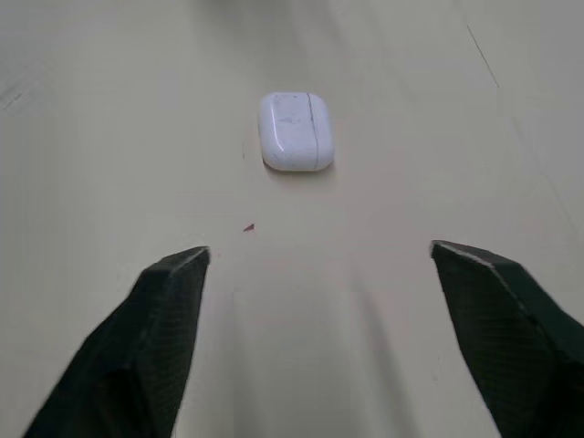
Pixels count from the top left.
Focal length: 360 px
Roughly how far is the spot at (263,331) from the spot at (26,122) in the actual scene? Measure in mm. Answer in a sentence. The estimated distance from the spot at (26,122) to the spot at (263,331) is 167 mm.
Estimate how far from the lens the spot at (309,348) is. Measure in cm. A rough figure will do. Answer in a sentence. Seen from the camera, the spot at (309,348) lies at a depth of 18 cm.
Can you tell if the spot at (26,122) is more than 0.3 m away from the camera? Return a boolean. False
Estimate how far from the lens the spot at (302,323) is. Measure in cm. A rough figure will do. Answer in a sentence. The camera sees the spot at (302,323) at a depth of 18 cm.
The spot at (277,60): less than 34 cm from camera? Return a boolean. True
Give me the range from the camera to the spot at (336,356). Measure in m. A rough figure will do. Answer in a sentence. The distance between the lens and the spot at (336,356) is 0.18 m.
